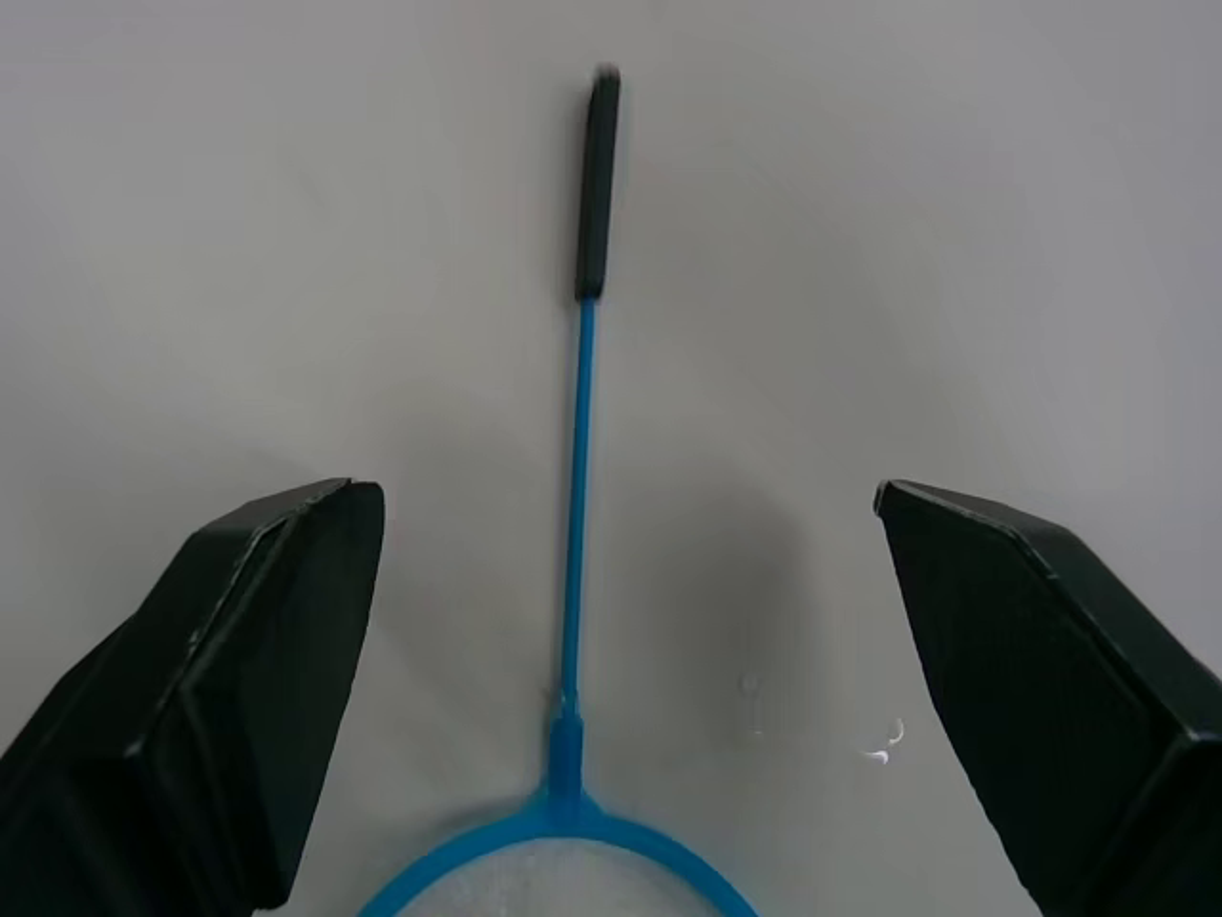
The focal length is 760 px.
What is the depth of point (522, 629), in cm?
11.1
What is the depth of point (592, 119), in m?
0.12
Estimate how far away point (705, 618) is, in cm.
11.2
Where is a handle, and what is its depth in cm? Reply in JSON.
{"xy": [596, 188], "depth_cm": 11.7}
